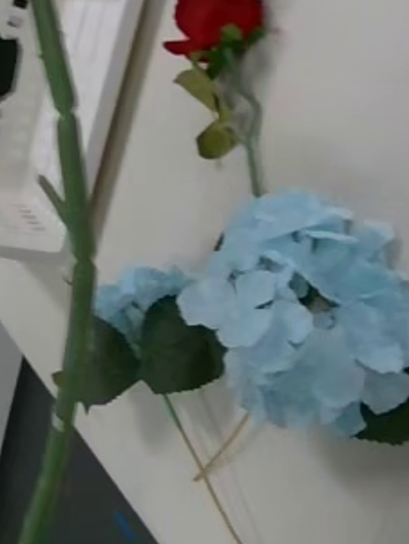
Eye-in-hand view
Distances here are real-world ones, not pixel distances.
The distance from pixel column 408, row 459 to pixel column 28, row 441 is 2601mm.
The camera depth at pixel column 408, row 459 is 447mm.
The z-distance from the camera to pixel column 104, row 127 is 792mm.
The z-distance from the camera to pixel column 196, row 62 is 626mm.
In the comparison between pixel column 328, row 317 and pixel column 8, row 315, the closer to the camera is pixel column 328, row 317.
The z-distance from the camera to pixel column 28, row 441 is 2839mm.
